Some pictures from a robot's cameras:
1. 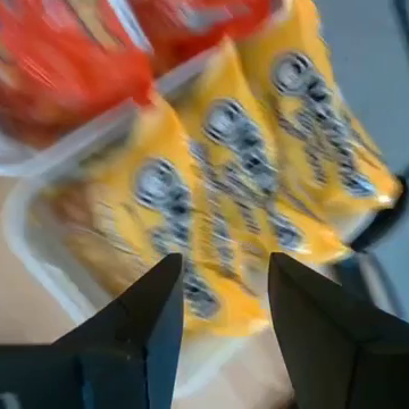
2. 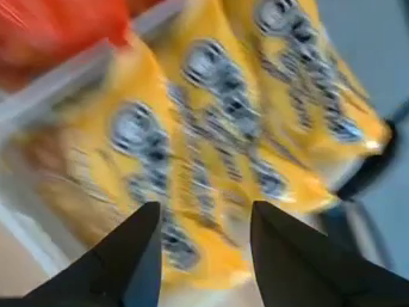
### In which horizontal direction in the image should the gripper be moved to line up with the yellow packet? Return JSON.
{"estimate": "right"}

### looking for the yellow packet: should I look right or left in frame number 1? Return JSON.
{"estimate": "right"}

